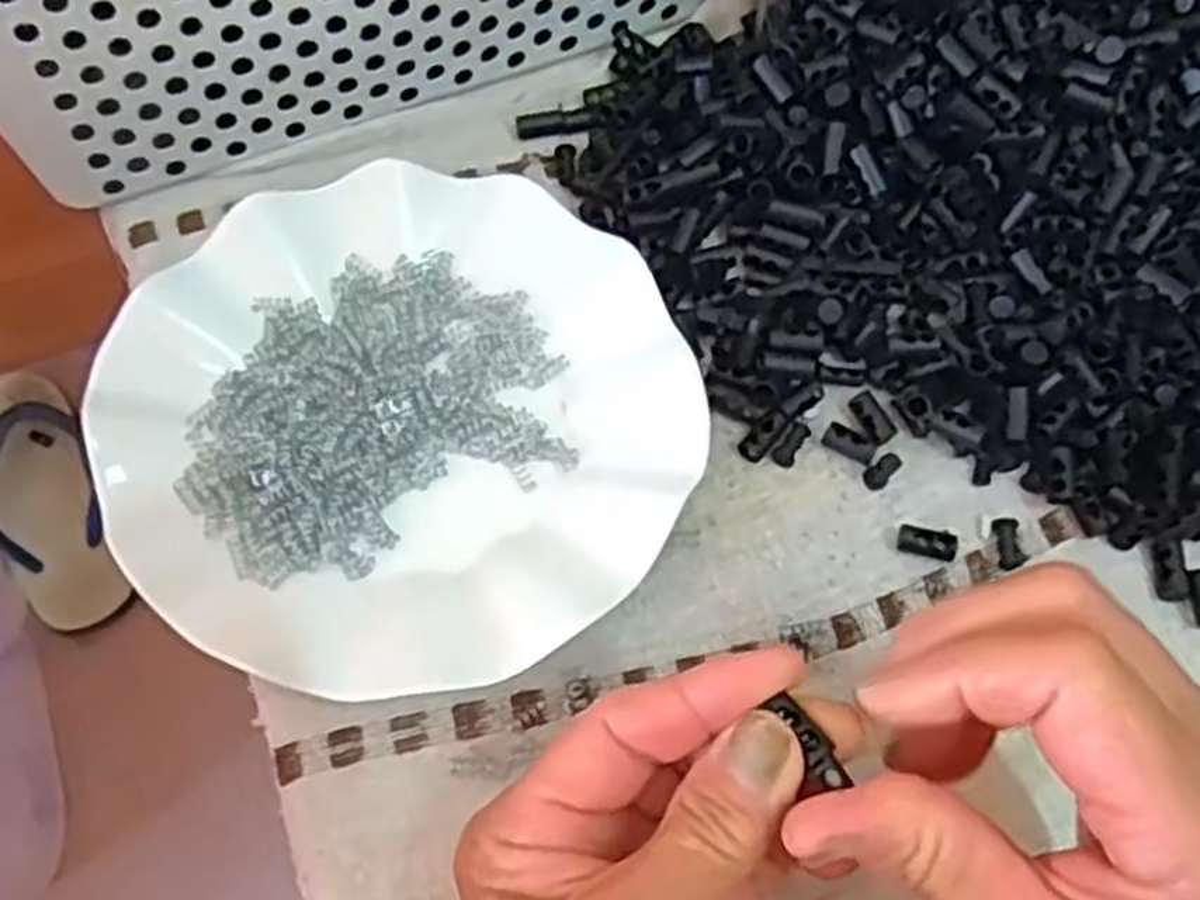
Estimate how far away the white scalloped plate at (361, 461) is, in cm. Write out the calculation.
Edges: (85, 430), (712, 430)
True size ≈ 20.4 cm
Apparent size = 712 - 85 = 627 px
Focal length ≈ 1070 px
Depth = focal length * true size / apparent size = 1070 * 20.4 / 627 = 34.8 cm
